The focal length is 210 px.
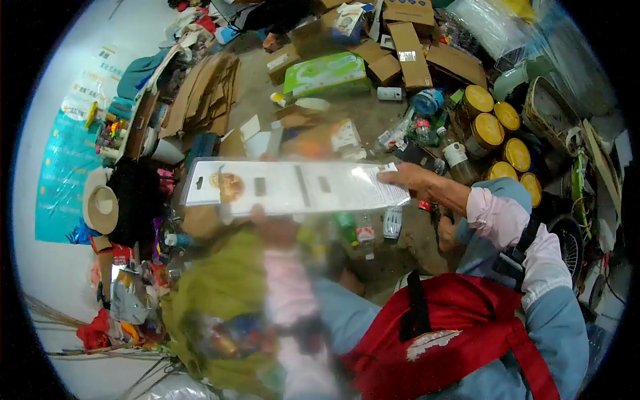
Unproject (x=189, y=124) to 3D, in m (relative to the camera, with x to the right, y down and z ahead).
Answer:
(-0.838, -0.538, 0.957)

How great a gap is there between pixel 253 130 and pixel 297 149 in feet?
1.24

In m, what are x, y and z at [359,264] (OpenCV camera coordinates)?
(0.123, 0.195, 0.751)

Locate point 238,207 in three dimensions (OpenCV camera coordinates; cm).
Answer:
(-12.8, -0.7, 27.6)

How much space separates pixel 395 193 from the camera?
368 mm

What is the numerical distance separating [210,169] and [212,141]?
3.176 ft

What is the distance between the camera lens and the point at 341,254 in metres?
0.76

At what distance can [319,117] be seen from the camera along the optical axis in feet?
2.76

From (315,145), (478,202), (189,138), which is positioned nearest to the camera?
(478,202)

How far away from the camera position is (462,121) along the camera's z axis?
61.7cm

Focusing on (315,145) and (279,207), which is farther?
(315,145)

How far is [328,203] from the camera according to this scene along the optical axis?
327 millimetres

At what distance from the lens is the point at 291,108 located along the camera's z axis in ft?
2.88

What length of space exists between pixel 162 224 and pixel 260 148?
821mm

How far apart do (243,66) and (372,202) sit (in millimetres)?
1512

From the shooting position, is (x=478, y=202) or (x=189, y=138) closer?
(x=478, y=202)

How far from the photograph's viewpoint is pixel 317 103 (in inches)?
32.83

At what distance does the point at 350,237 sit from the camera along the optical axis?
0.76m

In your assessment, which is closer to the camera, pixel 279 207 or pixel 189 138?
pixel 279 207

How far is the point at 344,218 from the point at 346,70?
0.66m

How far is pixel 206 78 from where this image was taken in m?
0.92

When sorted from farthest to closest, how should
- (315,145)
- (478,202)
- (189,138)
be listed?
(189,138) → (315,145) → (478,202)

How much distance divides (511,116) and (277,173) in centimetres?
81.3
